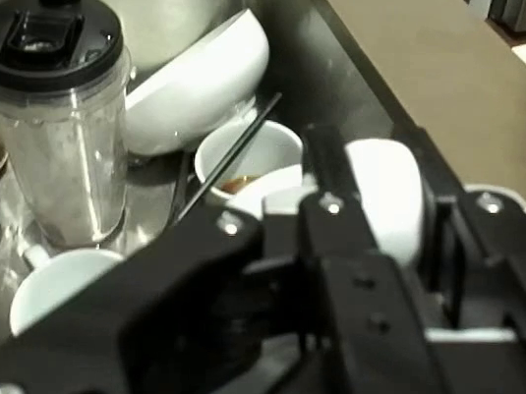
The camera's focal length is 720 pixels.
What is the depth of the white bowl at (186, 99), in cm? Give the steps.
Real size ≈ 6.7 cm
Edges: (173, 58), (222, 124)
Apparent size = √((222 - 173)² + (124 - 58)²) = 82 px
Depth = focal length · real size / apparent size = 720 · 6.7 / 82 = 58.8 cm
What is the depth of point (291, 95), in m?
0.620
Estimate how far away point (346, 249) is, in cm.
10.9
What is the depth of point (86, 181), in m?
0.532
